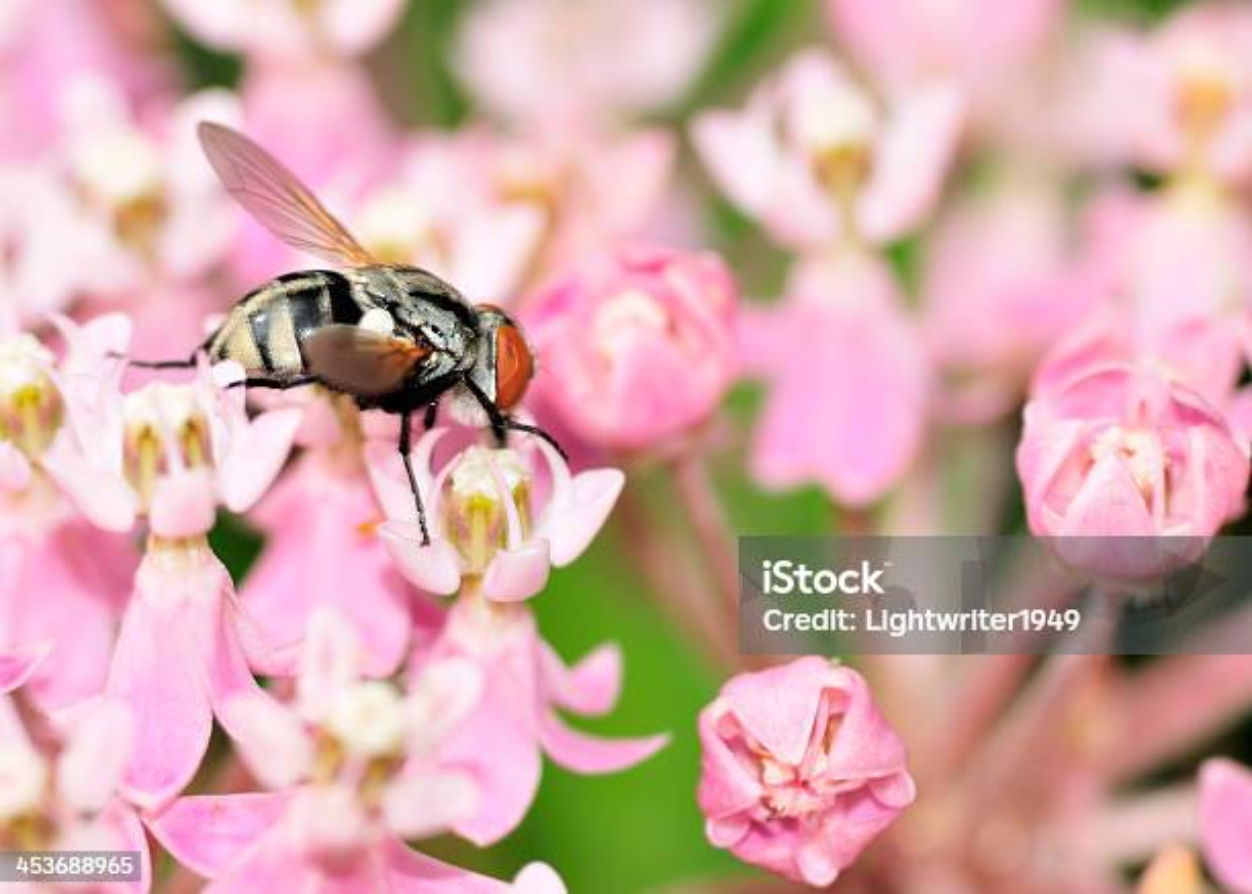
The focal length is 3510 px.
Taking depth into account, what's the distance between the pink petal @ 852,387 and the surface at 1158,412?

Approx. 1.7 centimeters.

how far away is the tachinid fly from the camera in this shot

Approx. 7.7 centimeters.

Determine whether the pink flower bud @ 800,770 is located at a distance greater than 5 centimeters from the camera. Write 1 for yes and 0 for no.

1

distance the pink flower bud @ 800,770 and the pink flower @ 831,154

Approx. 2.4 centimeters.

Estimate the distance from the camera to the pink petal @ 852,387.

Approx. 9.2 centimeters.

The tachinid fly @ 359,316 and the surface at 418,751: distance?

Approx. 1.1 centimeters.

how far away is the surface at 620,559 from the camera in this shot

Approx. 9.1 centimeters.

